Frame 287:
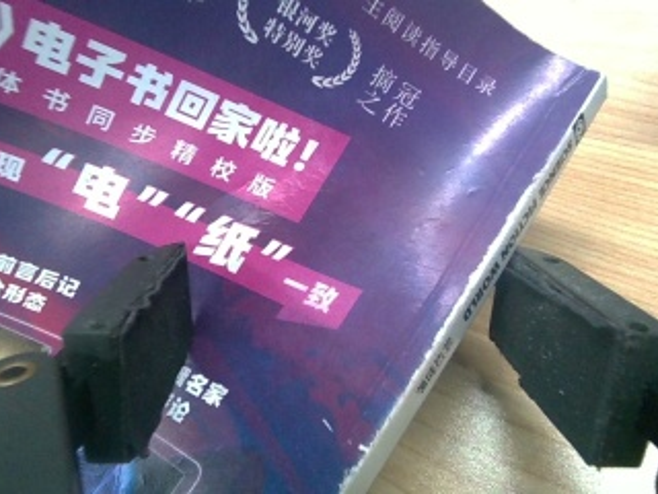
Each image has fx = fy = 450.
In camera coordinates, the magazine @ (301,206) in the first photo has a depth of 102mm.
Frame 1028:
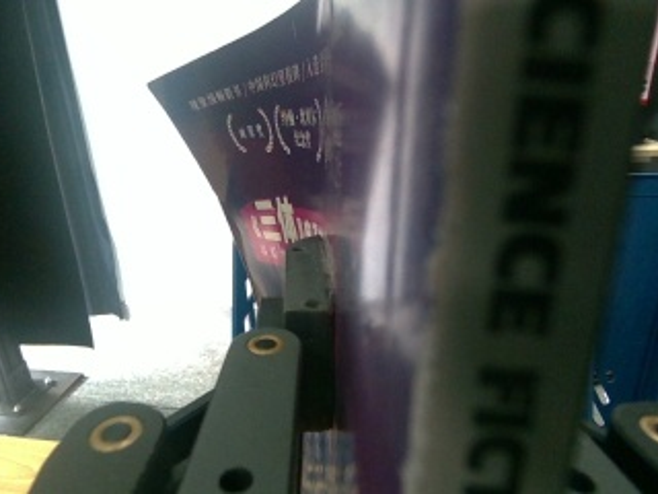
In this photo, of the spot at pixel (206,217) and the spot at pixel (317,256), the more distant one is the spot at pixel (206,217).
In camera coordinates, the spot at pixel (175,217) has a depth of 1735mm.
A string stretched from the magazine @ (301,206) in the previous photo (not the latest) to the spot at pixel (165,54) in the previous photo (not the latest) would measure 47mm.
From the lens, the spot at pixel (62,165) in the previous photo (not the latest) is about 103mm away.
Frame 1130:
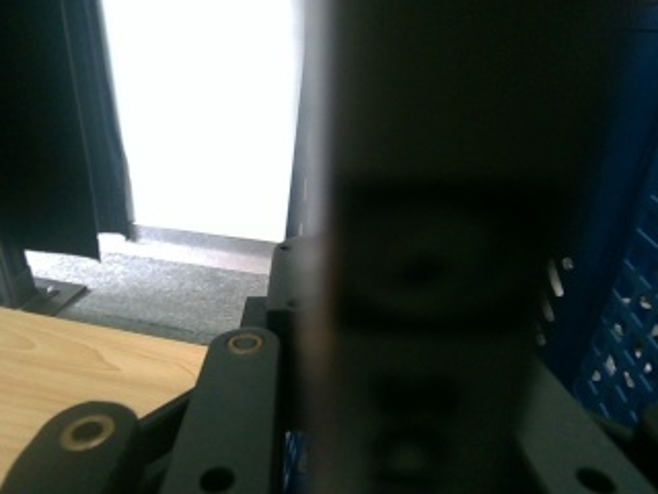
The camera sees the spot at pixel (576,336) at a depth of 281mm.
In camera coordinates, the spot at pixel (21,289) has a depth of 1394mm.
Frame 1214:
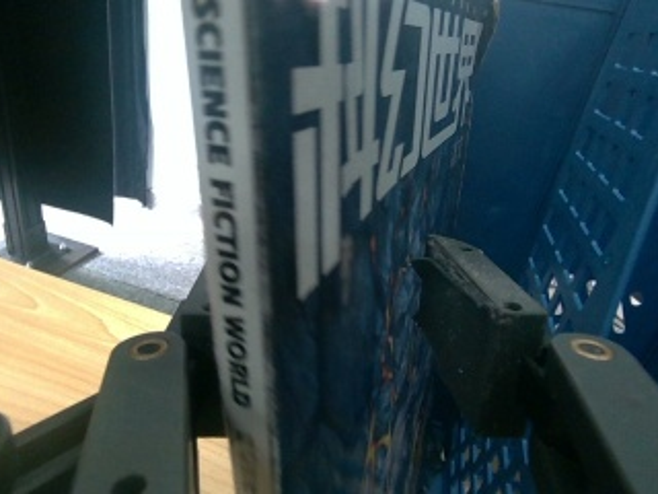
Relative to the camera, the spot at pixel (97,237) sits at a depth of 1588mm.
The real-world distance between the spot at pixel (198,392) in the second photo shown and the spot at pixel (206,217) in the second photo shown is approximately 660mm.
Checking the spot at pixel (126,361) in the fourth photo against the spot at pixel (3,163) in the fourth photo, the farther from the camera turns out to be the spot at pixel (3,163) in the fourth photo.
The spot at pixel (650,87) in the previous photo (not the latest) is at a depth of 229mm.
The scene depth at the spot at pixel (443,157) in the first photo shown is 101mm.
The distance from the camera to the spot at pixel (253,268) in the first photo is 98mm.
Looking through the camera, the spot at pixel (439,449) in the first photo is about 108mm away.
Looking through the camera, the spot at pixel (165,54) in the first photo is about 101mm away.
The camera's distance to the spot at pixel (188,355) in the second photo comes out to 1633mm.
